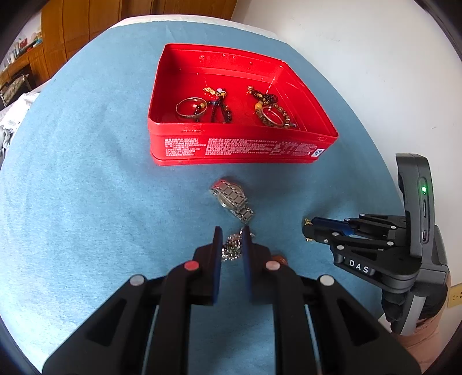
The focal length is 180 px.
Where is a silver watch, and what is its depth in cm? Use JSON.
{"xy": [232, 198], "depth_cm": 18.5}
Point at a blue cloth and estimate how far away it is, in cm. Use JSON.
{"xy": [87, 187], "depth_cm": 15.1}
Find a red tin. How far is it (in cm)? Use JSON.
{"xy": [240, 150], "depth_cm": 19.7}
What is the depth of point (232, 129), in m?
0.162
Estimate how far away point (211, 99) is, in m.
0.265
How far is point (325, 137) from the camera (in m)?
0.201
